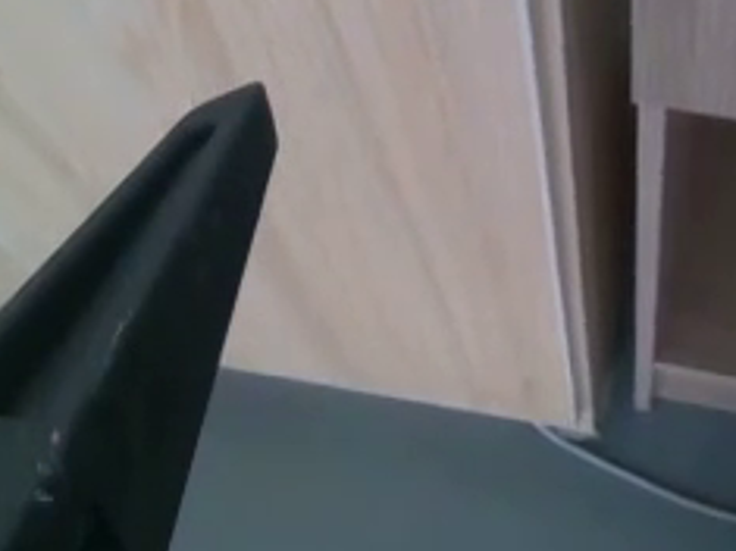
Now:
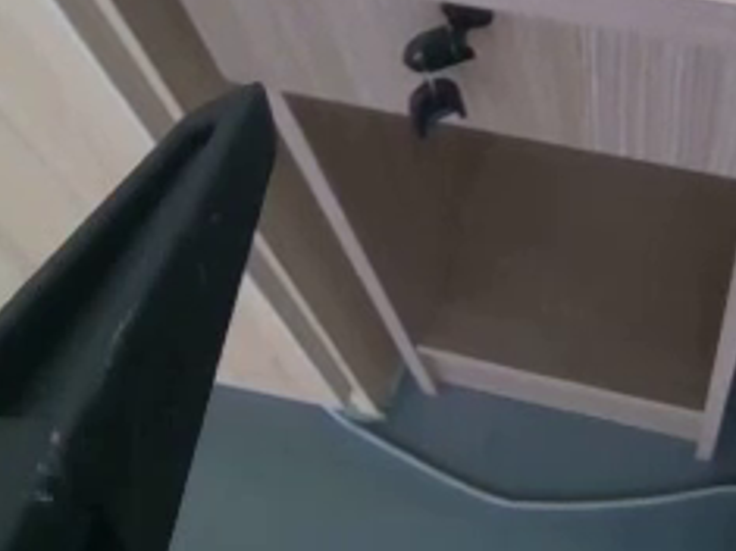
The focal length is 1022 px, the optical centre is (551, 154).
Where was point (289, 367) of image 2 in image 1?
[542, 388]
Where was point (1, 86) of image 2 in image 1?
[400, 117]
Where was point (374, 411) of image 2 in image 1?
[590, 428]
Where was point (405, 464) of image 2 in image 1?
[629, 483]
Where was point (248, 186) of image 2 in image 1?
on the gripper
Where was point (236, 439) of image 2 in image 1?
[450, 464]
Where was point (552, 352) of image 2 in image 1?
out of view
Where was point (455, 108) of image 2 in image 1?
out of view
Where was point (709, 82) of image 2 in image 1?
out of view
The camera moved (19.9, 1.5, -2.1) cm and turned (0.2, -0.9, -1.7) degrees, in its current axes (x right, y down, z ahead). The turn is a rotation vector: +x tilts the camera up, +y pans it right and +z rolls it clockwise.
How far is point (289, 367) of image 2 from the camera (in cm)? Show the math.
Same point in image 1: (542, 388)
Lens distortion: small
Without the rotation = (542, 388) rotated by (-0.2, 0.9, 1.7) degrees = (551, 392)
Shift in x = 551 - 289 = 262 px
Pixels from centre = 551 - 551 = 0 px
Depth = (focal length * move right - pixels from centre * move ahead) / shift = (1022 * 19.9 - 0 * (-2.1)) / 262 = (20337.8 - 0) / 262 = 20337.8 / 262 = 77.6 cm
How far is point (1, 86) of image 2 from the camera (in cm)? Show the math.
Same point in image 1: (400, 117)
Lens distortion: small
Without the rotation = (400, 117) rotated by (-0.2, 0.9, 1.7) degrees = (417, 116)
Shift in x = 417 - 1 = 416 px
Pixels from centre = 417 - 551 = -134 px
Depth = (focal length * move right - pixels from centre * move ahead) / shift = (1022 * 19.9 - (-134) * (-2.1)) / 416 = (20337.8 - 281.4) / 416 = 20056.4 / 416 = 48.2 cm
